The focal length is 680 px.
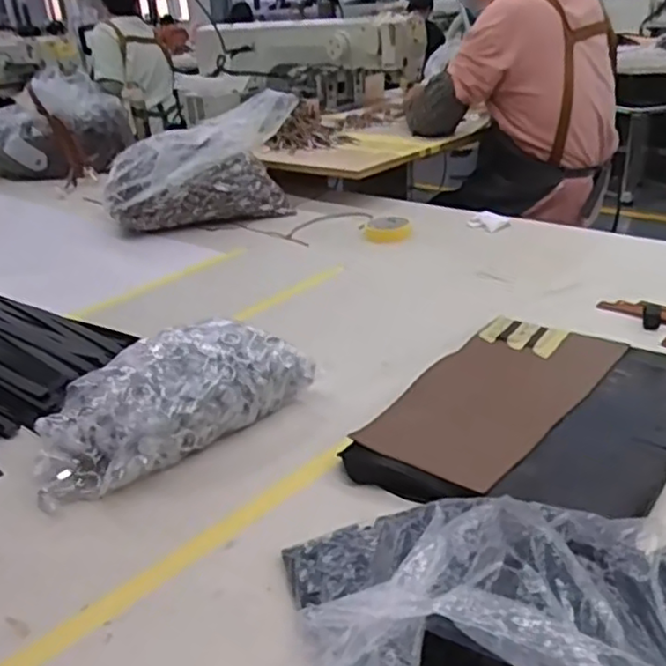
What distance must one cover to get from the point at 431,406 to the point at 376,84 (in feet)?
5.667

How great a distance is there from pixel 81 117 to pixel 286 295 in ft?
3.590

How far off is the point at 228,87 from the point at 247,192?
0.873 meters

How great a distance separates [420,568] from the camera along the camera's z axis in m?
0.437

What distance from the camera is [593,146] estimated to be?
169.5 centimetres

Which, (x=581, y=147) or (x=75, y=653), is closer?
(x=75, y=653)

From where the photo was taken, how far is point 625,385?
2.405 feet

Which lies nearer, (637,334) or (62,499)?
(62,499)

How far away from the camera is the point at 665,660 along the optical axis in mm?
402

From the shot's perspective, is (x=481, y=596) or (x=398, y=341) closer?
(x=481, y=596)

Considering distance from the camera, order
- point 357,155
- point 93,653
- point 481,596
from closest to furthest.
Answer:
point 481,596, point 93,653, point 357,155

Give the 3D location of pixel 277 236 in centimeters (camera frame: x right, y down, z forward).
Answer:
(-10.8, -18.6, 131.4)

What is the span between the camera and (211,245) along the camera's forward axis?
1312mm

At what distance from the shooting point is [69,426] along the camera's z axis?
677mm

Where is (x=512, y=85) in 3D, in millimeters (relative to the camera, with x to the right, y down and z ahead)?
(422, -584, 1601)

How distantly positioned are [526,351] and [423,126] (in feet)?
3.503

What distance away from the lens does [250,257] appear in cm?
124.0

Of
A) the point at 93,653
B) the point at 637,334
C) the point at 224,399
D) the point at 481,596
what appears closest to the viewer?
the point at 481,596

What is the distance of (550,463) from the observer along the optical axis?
24.38 inches

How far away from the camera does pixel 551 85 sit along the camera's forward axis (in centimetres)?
159.1

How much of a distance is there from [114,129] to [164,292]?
39.84 inches

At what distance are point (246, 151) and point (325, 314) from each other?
0.605 meters

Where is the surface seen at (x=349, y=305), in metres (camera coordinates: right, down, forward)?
(0.024, -0.041, 1.004)
